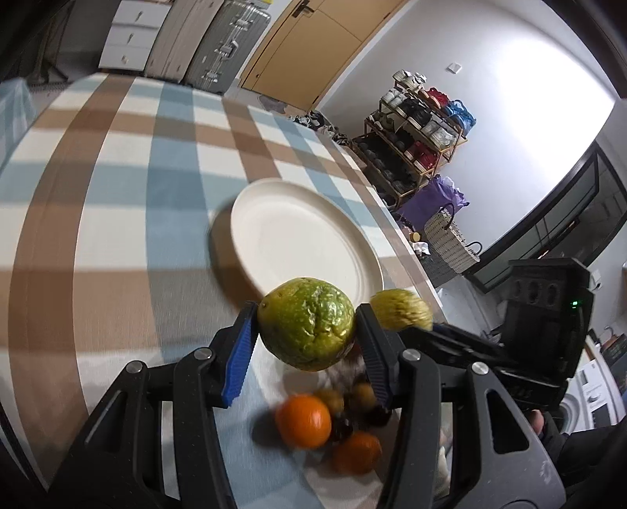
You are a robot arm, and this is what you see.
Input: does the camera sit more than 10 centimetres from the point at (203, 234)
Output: yes
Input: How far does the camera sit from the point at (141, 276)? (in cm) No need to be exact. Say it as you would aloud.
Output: seventeen centimetres
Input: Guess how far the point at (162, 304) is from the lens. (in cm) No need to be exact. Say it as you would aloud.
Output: seventeen centimetres
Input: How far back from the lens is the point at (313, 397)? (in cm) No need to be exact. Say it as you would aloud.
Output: seventeen centimetres
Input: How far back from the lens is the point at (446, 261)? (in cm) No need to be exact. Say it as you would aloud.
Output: one hundred twenty-five centimetres
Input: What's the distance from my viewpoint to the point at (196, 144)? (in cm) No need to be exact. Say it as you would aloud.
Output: thirty-two centimetres
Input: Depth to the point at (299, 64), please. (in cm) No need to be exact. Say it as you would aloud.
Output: two hundred thirty centimetres
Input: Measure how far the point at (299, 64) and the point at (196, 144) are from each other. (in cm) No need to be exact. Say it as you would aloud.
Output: two hundred eighty-three centimetres
